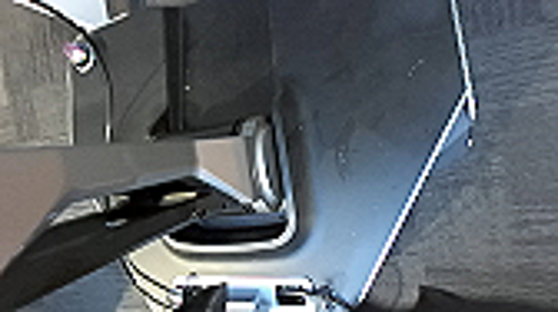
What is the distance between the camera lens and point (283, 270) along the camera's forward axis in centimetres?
39.7

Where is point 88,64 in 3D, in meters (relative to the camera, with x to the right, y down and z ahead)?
(-0.335, -0.172, 0.528)

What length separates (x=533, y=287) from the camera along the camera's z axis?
561mm

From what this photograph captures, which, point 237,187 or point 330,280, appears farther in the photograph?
point 330,280

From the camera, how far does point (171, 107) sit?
0.478 meters

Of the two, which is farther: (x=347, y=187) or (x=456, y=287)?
(x=456, y=287)

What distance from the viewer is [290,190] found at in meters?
0.372

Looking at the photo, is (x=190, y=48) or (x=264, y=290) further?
(x=190, y=48)

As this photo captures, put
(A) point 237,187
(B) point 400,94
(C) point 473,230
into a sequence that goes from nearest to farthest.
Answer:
(A) point 237,187
(B) point 400,94
(C) point 473,230

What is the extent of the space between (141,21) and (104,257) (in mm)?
464

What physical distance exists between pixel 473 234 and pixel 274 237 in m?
0.451

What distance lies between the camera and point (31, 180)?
132 millimetres

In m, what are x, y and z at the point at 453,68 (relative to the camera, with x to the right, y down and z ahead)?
(0.216, -0.107, 0.342)

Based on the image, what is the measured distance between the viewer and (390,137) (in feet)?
1.185

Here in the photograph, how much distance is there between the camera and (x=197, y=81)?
0.492m

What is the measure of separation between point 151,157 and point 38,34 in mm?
1052

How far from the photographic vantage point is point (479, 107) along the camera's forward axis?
1.855ft

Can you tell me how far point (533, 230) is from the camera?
553 millimetres

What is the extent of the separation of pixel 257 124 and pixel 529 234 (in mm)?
584

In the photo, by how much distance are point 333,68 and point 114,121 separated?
0.386 m

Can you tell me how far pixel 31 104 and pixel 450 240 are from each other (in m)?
1.263

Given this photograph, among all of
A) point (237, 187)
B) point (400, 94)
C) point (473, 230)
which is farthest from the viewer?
point (473, 230)

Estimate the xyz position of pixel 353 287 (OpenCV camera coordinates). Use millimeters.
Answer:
(105, 164, 368)
